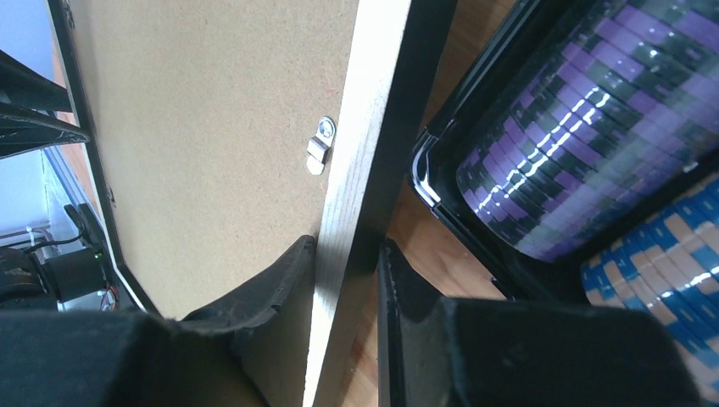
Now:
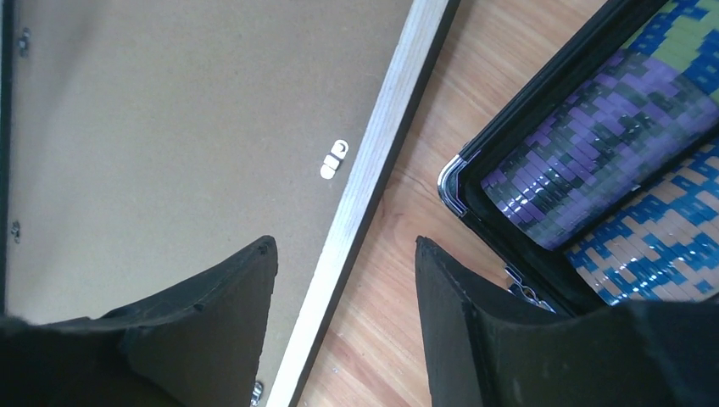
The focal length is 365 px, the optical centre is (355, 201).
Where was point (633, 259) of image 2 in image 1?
[673, 288]
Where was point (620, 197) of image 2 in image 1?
[660, 183]
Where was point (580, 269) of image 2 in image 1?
[591, 292]
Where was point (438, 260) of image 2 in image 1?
on the gripper
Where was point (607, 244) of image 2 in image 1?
[635, 258]
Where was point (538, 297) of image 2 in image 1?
hidden
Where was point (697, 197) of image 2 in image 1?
out of view
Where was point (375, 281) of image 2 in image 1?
hidden
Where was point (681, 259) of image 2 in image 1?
out of view
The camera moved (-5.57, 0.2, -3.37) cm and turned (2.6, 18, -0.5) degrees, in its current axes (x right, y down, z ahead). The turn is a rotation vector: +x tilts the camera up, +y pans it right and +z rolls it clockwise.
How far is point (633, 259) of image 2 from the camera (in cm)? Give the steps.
Match in image 1: (673, 288)
Lens distortion: small
Without the rotation = (673, 288) rotated by (-2.6, -18, 0.5) degrees = (512, 290)
Disparity in x = 512 - 633 = -121 px
Pixels from centre = 512 - 355 = 157 px
Depth = (focal length * move right - pixels from centre * move ahead) / disparity = (365 * (-5.57) - 157 * (-3.37)) / (-121) = (-2033.05 - (-529.09)) / (-121) = -1503.96 / (-121) = 12.4 cm
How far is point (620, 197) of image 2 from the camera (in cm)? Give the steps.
Match in image 1: (660, 183)
Lens distortion: small
Without the rotation = (660, 183) rotated by (-2.6, -18, 0.5) degrees = (501, 203)
Disparity in x = 501 - 620 = -119 px
Pixels from centre = 501 - 355 = 146 px
Depth = (focal length * move right - pixels from centre * move ahead) / disparity = (365 * (-5.57) - 146 * (-3.37)) / (-119) = (-2033.05 - (-492.02)) / (-119) = -1541.03 / (-119) = 12.9 cm
